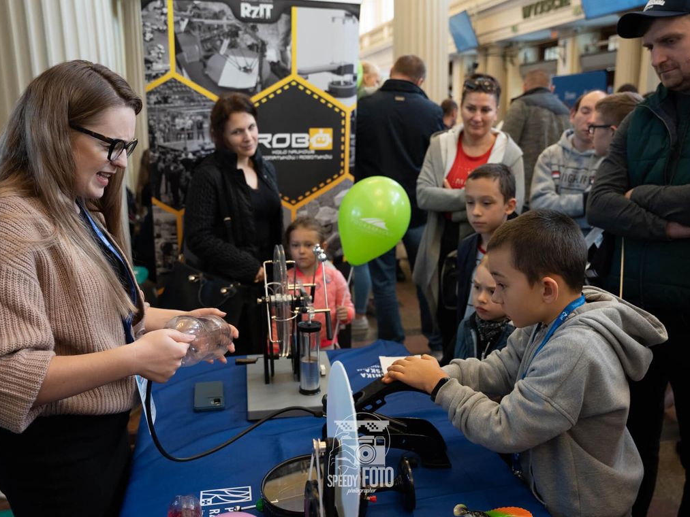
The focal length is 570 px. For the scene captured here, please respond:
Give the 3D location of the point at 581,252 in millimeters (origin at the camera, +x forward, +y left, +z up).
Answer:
(1269, -535, 15)

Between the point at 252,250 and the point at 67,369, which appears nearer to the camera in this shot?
the point at 67,369

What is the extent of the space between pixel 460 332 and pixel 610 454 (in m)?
0.92

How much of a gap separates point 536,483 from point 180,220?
267cm

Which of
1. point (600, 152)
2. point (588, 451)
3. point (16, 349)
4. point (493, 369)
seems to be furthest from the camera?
point (600, 152)

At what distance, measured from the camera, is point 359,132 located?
3.74m

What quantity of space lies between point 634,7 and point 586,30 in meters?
2.26

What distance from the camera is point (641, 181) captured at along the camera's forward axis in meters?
1.77

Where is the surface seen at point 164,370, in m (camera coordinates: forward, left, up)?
(1.12, 0.35, -0.22)

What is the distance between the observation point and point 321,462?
3.30 ft

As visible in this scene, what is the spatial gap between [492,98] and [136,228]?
122 inches

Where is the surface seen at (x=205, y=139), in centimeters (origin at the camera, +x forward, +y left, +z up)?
(334, 81, 69)

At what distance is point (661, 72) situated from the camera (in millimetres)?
1643

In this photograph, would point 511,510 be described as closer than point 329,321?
Yes

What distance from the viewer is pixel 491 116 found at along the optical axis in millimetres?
2781

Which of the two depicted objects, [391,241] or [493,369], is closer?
[493,369]

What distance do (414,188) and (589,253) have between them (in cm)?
159

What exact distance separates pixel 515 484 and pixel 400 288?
4349 mm

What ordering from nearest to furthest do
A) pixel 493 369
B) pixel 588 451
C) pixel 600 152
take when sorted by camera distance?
1. pixel 588 451
2. pixel 493 369
3. pixel 600 152

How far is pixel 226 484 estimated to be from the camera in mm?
1216

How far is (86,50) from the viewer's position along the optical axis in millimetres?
2487

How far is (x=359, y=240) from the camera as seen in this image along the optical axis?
2.78m

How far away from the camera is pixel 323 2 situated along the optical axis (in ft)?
10.9
